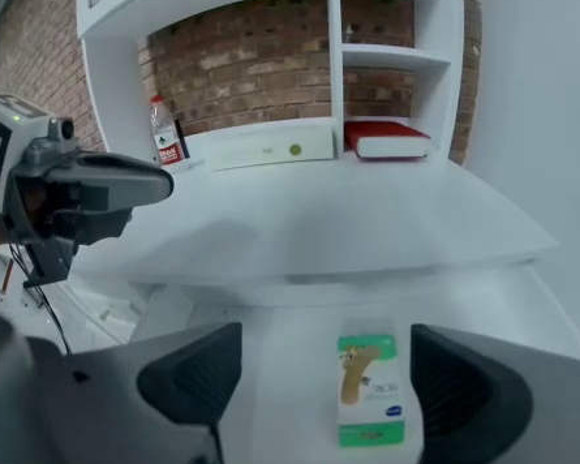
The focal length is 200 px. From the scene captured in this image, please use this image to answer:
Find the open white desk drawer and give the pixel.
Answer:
(283,420)

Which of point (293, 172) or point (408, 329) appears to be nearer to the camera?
point (408, 329)

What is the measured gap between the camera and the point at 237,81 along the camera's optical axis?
618mm

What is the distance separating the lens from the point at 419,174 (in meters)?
0.335

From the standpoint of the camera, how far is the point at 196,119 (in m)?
0.717

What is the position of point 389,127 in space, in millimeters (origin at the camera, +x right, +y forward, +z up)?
(264, 454, 290)

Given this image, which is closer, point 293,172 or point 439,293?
point 439,293

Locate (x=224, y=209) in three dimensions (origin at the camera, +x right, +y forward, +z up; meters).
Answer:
(-0.106, 0.316, 0.036)

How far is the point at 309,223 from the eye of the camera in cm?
24.8

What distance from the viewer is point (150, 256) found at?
24.5cm

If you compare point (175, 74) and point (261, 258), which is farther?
point (175, 74)

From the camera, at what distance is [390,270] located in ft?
0.550

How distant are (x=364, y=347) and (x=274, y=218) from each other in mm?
204

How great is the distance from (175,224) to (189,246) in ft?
0.273

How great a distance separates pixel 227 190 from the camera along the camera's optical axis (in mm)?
375

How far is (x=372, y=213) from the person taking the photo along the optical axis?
0.248 meters

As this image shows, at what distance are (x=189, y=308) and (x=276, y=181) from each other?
0.275m

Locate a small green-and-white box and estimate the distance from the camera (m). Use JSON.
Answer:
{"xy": [370, 390], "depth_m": 0.168}

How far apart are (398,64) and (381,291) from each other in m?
0.583
